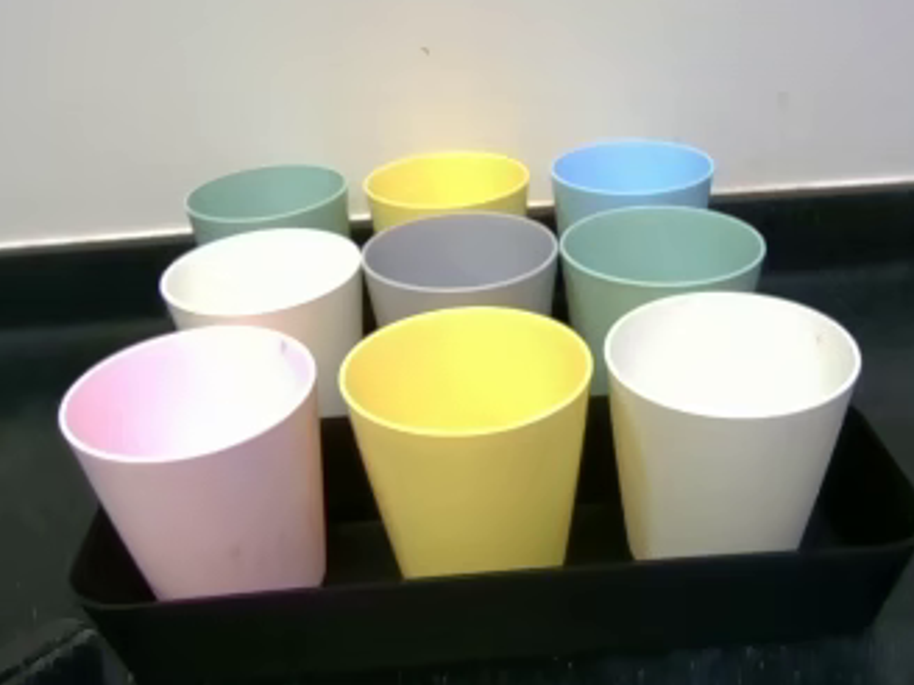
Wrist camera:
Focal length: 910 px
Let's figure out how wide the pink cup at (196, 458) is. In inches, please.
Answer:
approx. 2.6 in
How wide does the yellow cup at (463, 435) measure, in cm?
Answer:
approx. 6.4 cm
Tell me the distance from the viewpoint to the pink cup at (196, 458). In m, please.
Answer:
approx. 0.237 m
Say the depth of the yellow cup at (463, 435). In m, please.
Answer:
approx. 0.237 m
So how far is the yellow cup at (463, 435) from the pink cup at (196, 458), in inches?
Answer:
approx. 2.8 in
